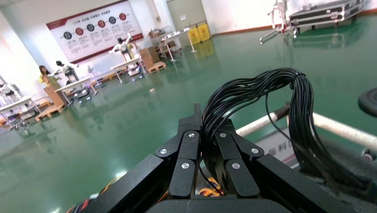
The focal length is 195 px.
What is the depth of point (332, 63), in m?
3.963
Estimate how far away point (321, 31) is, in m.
6.070
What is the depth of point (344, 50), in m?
4.343
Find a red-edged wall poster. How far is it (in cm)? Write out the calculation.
Position in the image: (95, 28)
Endpoints: (58, 43), (136, 19)
Apparent size = √((136 − 58)² + (43 − 19)²) = 82 px
True size ≈ 381.6 cm
Depth = focal length × true size / apparent size = 195 × 381.6 / 82 = 907.5 cm
